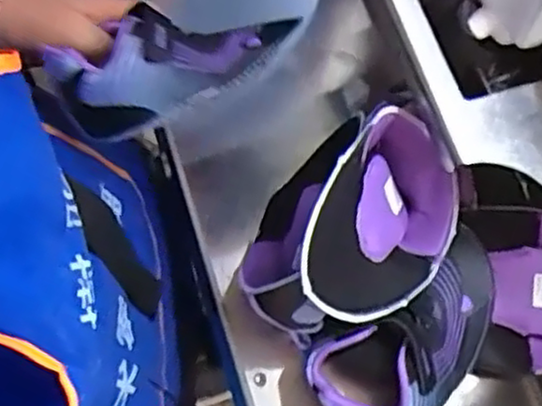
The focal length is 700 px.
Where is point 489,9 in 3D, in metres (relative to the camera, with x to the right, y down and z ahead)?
(0.153, -0.135, 0.496)

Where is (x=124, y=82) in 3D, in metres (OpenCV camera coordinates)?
(-0.093, -0.076, 0.443)

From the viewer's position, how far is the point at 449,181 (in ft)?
1.890

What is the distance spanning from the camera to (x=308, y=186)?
22.68 inches

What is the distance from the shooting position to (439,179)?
578 millimetres

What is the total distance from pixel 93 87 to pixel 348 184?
18.9 cm

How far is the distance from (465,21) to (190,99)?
8.13 inches

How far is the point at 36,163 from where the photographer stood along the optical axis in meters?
0.335

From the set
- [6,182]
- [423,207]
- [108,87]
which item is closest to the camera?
[6,182]

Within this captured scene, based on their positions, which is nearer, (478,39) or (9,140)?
(9,140)

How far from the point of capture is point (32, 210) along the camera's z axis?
0.328 m

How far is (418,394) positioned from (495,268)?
0.412 ft

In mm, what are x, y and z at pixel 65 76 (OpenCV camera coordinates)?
(-134, -83, 457)

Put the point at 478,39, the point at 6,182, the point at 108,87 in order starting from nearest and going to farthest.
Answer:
the point at 6,182
the point at 108,87
the point at 478,39

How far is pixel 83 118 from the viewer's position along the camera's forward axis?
0.470 metres

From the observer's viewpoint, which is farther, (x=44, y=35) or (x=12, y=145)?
(x=44, y=35)

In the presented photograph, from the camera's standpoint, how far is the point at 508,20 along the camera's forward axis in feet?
1.576

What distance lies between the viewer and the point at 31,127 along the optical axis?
33.5 cm

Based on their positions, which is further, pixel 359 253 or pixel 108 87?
pixel 359 253

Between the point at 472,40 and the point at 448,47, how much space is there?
2.1 cm

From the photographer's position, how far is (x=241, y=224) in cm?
99.4

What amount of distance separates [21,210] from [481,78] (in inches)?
14.10

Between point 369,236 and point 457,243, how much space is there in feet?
0.308
